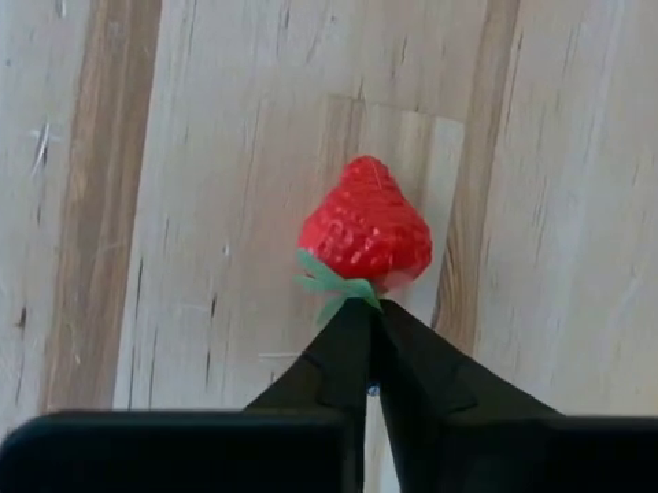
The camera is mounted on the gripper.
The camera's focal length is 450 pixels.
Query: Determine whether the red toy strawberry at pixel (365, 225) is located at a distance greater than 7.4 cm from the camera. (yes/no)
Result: Yes.
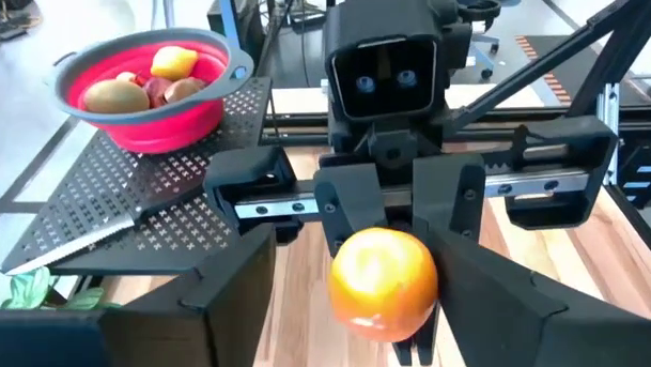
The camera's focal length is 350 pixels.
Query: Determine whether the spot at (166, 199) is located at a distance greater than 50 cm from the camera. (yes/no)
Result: No.
